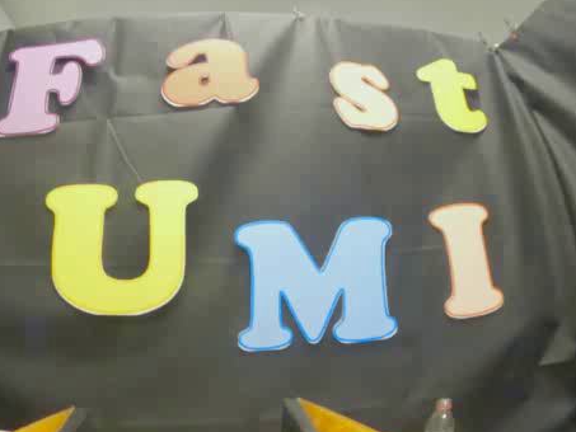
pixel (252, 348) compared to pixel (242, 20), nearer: pixel (252, 348)
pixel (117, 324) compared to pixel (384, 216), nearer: pixel (117, 324)
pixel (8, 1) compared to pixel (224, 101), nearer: pixel (224, 101)
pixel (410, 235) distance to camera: 971 millimeters
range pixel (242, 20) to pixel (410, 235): 897 millimeters
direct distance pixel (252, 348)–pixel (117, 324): 298 millimeters
